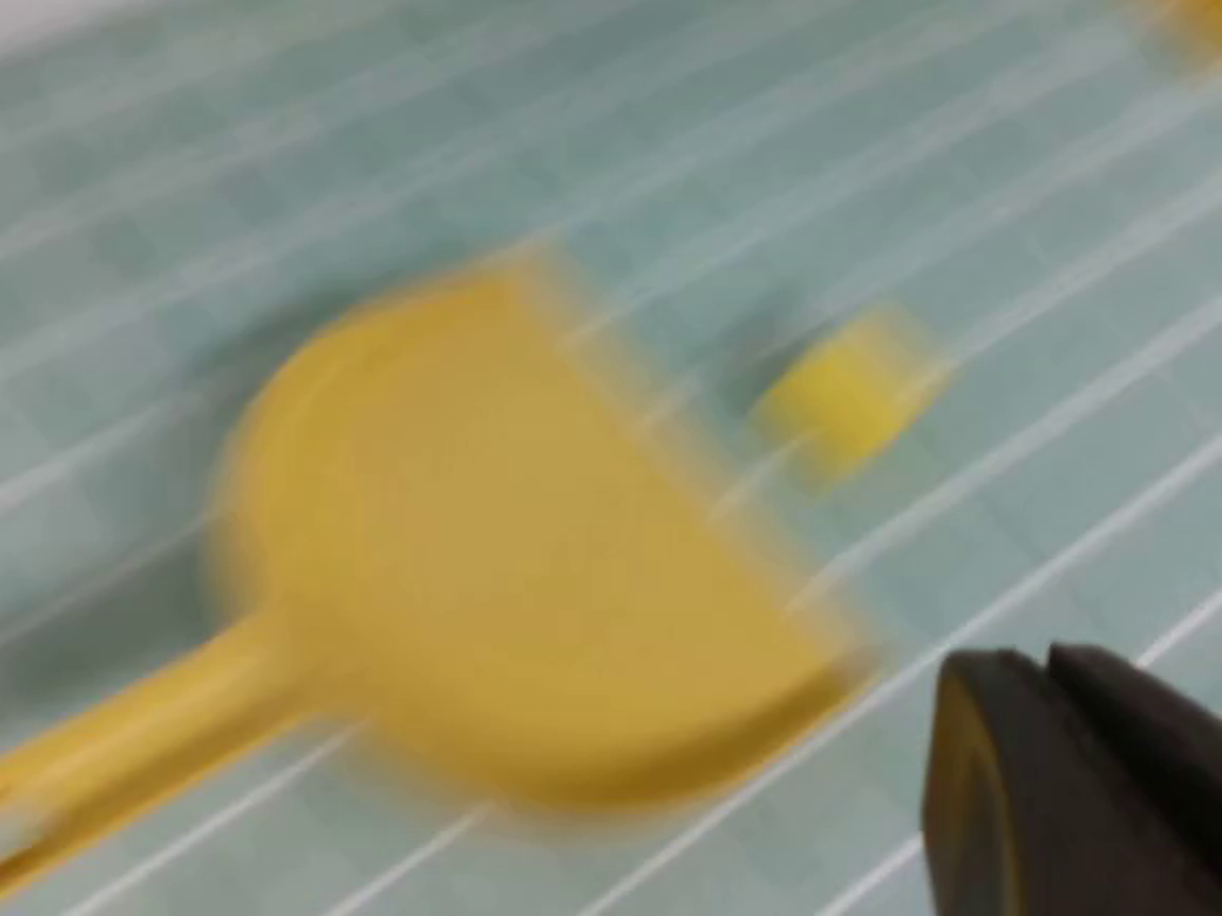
- Can the hand, opened 5.5 centimeters, get around the cube?
- yes
- Compute the norm of the vector from the cube located at column 844, row 392 to the dustpan located at column 502, row 557. Use a full sentence.
- The cube and the dustpan sit about 12.1 centimeters from each other.
